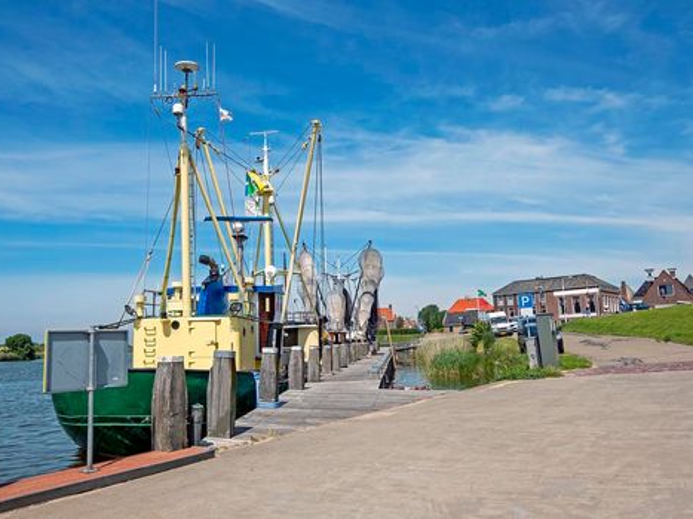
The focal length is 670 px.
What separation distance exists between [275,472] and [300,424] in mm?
5539

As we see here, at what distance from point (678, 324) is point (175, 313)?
31.8 meters

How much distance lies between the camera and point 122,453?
1229 centimetres

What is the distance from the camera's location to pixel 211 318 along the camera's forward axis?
1676 centimetres

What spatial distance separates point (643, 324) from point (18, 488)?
44677 mm

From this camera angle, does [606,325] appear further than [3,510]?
Yes

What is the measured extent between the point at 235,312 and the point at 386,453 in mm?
9488

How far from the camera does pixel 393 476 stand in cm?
747

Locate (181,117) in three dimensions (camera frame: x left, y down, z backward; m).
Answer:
(4.41, -3.78, -17.70)

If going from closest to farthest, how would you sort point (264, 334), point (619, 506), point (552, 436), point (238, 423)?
point (619, 506), point (552, 436), point (238, 423), point (264, 334)

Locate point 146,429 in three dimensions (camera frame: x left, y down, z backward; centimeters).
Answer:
(368, 312, -1214)

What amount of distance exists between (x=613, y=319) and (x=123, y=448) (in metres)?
50.2

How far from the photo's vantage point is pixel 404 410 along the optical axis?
578 inches

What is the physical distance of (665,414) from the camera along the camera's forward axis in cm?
1087

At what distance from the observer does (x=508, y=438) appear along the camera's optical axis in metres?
9.62

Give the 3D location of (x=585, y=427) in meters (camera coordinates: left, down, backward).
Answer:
(-3.57, 2.52, -10.10)

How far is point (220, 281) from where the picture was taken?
20765mm

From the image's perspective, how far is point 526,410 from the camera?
12.8 m

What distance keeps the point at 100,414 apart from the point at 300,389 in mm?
9012

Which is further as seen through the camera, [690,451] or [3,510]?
[690,451]

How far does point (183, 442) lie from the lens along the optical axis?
987 cm

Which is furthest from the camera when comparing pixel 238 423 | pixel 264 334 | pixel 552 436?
pixel 264 334

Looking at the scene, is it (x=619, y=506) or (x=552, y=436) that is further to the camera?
(x=552, y=436)
